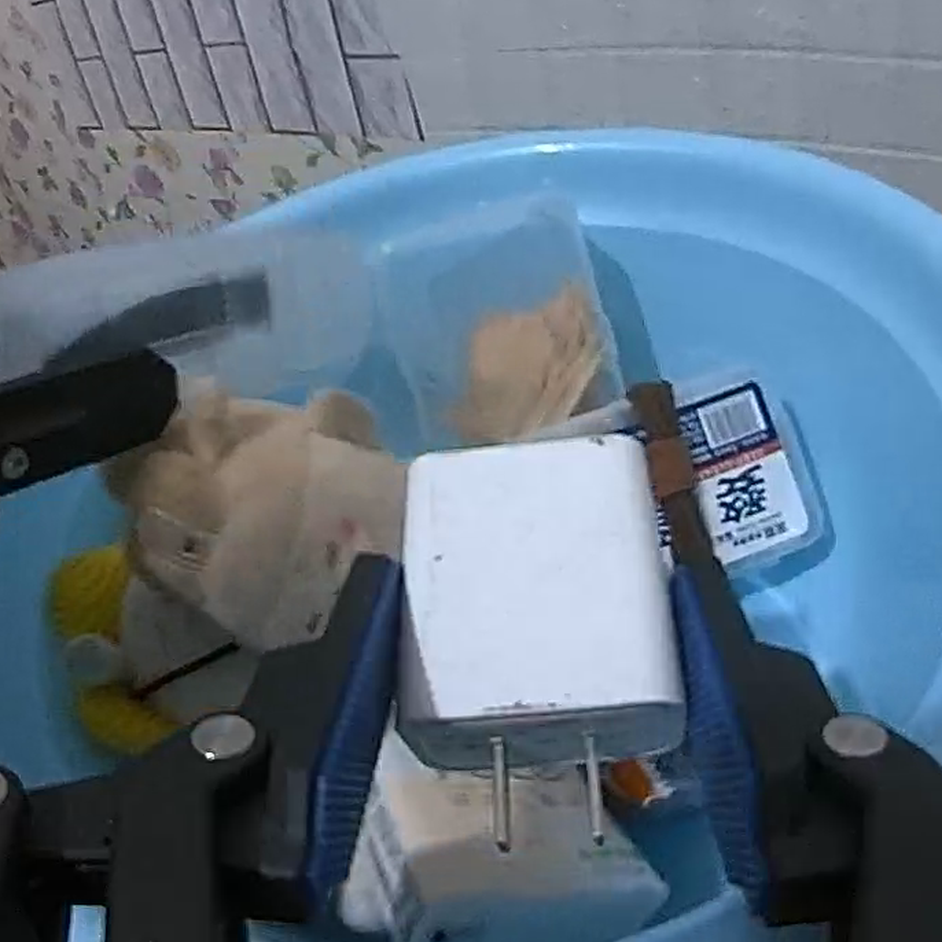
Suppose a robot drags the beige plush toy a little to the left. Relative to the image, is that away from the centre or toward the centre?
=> away from the centre
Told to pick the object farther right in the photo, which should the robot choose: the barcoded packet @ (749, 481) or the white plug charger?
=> the barcoded packet
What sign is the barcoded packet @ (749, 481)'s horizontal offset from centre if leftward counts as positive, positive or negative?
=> negative
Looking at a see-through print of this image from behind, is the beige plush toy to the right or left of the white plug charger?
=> right
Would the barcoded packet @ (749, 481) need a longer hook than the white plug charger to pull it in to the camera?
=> yes
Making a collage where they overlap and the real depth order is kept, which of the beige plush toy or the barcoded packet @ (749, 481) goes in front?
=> the beige plush toy
